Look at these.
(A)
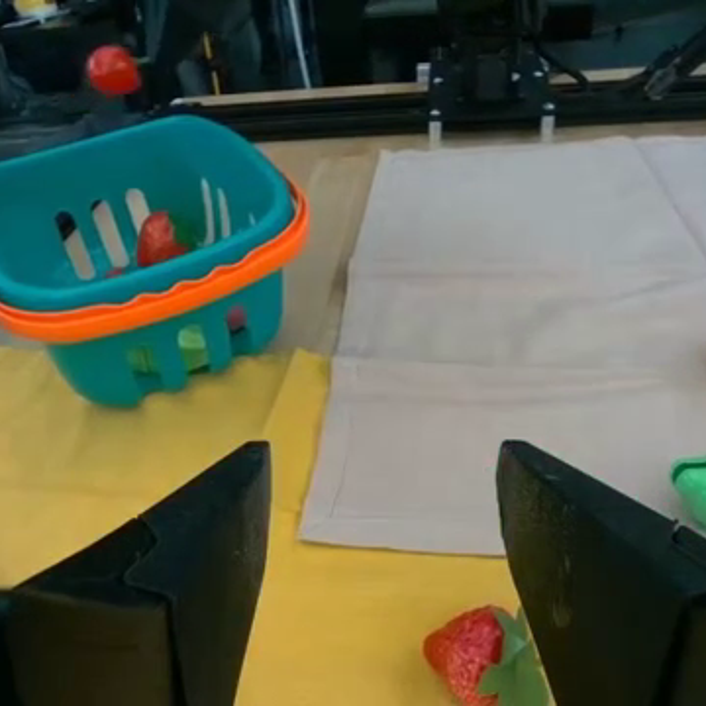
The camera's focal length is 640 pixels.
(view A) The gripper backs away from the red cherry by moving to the right.
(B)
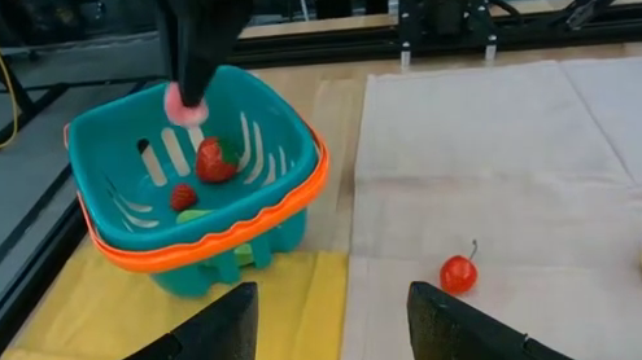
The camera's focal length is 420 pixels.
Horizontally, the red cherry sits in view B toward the right.
